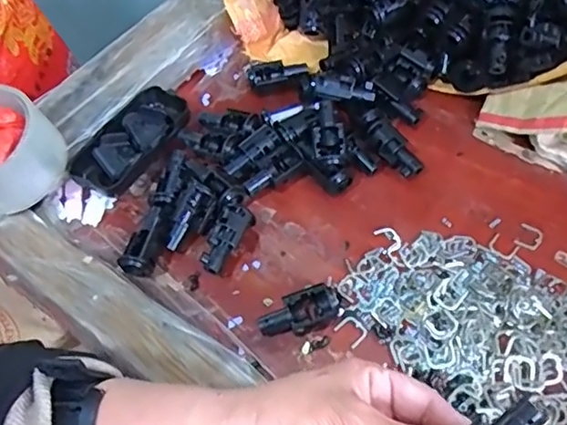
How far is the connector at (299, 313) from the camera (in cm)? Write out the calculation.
Opposite edges: (258, 328), (340, 296)
Physical span ≈ 5.9 cm
Apparent span = √((340 - 258)² + (328 - 296)²) = 88 px
Focal length ≈ 550 px
Depth = focal length × physical span / apparent span = 550 × 5.9 / 88 = 36.9 cm
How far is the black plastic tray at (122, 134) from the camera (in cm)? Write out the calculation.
Opposite edges: (175, 94), (86, 186)
Physical span ≈ 10.7 cm
Apparent span = √((175 - 86)² + (186 - 94)²) = 128 px
Depth = focal length × physical span / apparent span = 550 × 10.7 / 128 = 46.0 cm
